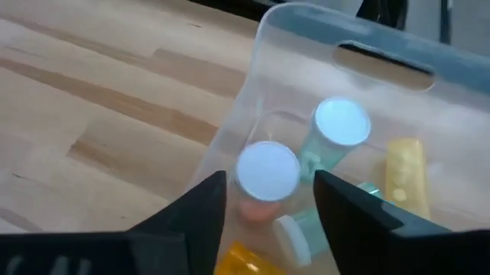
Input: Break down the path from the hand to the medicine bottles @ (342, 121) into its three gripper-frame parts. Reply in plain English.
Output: To bring the fingertips to the medicine bottles @ (342, 121), the gripper must move 3.1 centimeters to the right, 2.3 centimeters up and 1.3 centimeters forward.
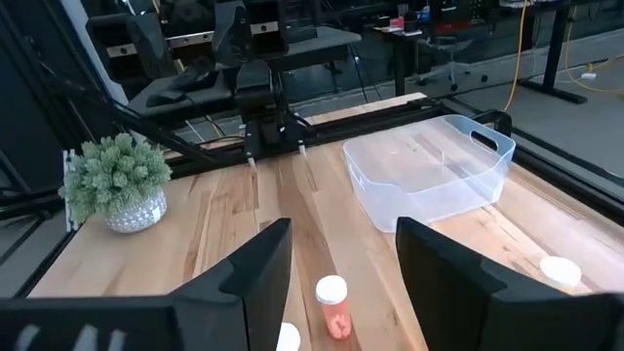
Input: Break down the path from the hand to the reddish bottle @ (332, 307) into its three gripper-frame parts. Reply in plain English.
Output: To bring the fingertips to the reddish bottle @ (332, 307), the gripper must move 0.1 centimeters to the left, 13.0 centimeters down and 10.0 centimeters forward.
